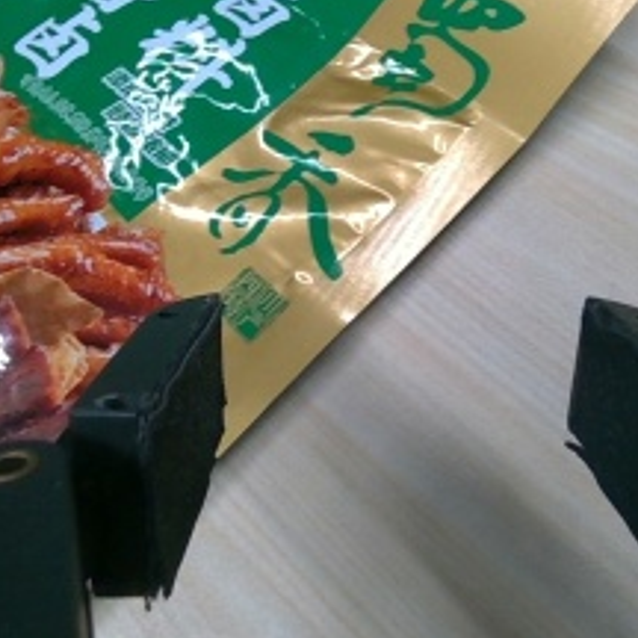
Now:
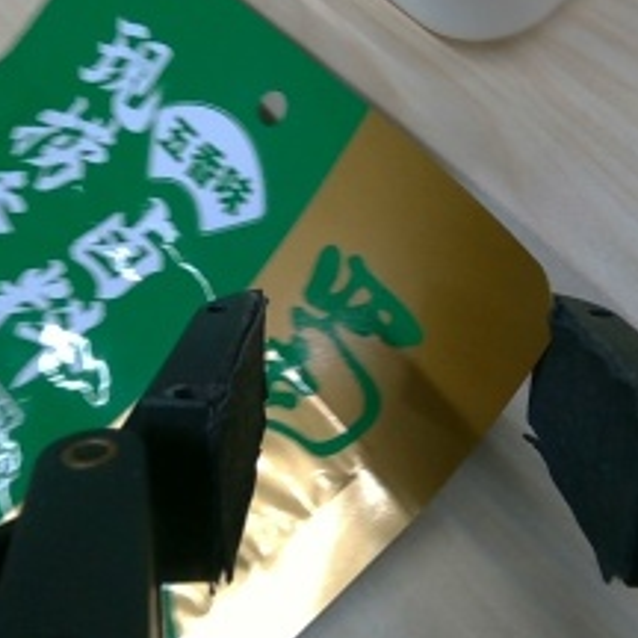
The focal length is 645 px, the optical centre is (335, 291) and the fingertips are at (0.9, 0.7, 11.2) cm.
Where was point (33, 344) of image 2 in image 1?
[189, 69]
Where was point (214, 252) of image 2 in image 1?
[332, 5]
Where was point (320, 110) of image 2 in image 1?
out of view
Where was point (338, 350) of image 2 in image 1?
[449, 43]
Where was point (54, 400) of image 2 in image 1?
[209, 109]
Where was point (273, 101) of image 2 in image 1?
out of view
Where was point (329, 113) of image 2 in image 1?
out of view
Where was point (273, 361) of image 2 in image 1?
[394, 63]
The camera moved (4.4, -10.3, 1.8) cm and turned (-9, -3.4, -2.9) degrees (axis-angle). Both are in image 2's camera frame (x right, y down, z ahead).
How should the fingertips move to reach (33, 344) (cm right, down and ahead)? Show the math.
Match in image 1: (189, 69)
Lens distortion: small
Corrected for the turn = (189, 69) rotated by (9, 3.4, 2.9) degrees = (235, -55)
Parallax in y = -55 - 344 = -399 px
Pixels from centre = -55 - 291 = -346 px
Depth = (focal length * move down - pixels from centre * move ahead) / parallax = (645 * (-10.3) - (-346) * 1.8) / (-399) = (-6643.5 - (-622.8)) / (-399) = -6020.7 / (-399) = 15.1 cm
Right of the camera = (x - centre x) * depth / focal length = (33 - 335) * 15.1 / 645 = -7.1 cm
Down from the camera = (y - centre y) * depth / focal length = (344 - 291) * 15.1 / 645 = 1.2 cm
Offset = (right, down, depth) - fingertips = (-7.1, 1.2, 15.1) - (0.9, 0.7, 11.2) = (-8.0, 0.5, 3.9) cm
Would closing now pinch that exact spot? no
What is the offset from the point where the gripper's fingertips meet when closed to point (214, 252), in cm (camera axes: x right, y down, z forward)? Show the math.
Match in image 1: (332, 5)
Lens distortion: small
Corrected for the turn = (332, 5) rotated by (9, 3.4, 2.9) degrees = (390, -126)
Parallax in y = -126 - 252 = -378 px
Pixels from centre = -126 - 291 = -417 px
Depth = (focal length * move down - pixels from centre * move ahead) / parallax = (645 * (-10.3) - (-417) * 1.8) / (-378) = (-6643.5 - (-750.6)) / (-378) = -5892.9 / (-378) = 15.6 cm
Right of the camera = (x - centre x) * depth / focal length = (214 - 335) * 15.6 / 645 = -2.9 cm
Down from the camera = (y - centre y) * depth / focal length = (252 - 291) * 15.6 / 645 = -0.9 cm
Offset = (right, down, depth) - fingertips = (-2.9, -0.9, 15.6) - (0.9, 0.7, 11.2) = (-3.8, -1.6, 4.4) cm
Would closing now pinch that exact spot? no
